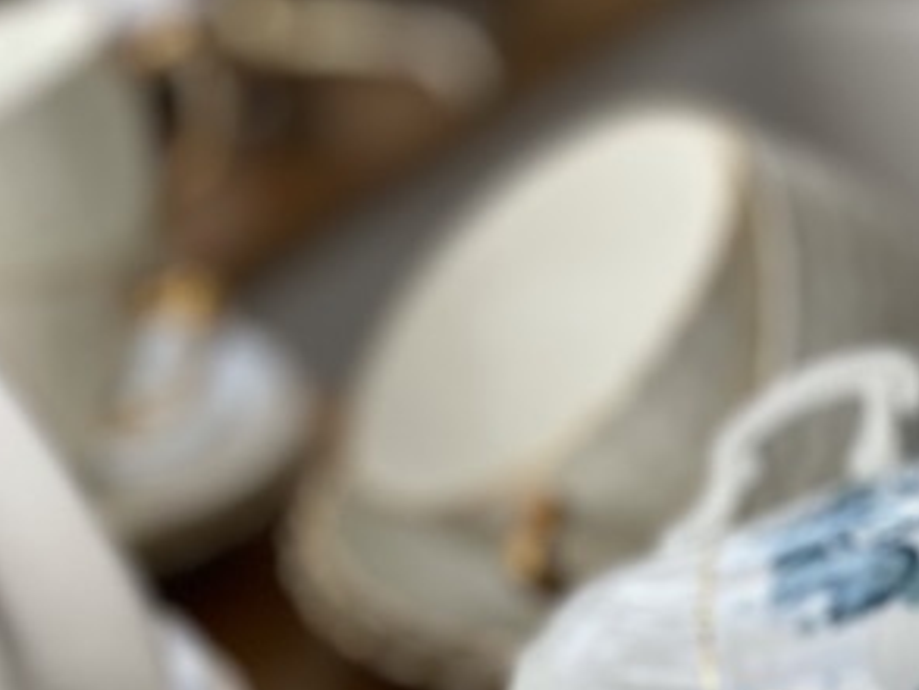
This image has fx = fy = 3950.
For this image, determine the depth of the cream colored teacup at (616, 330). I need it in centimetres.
61.4
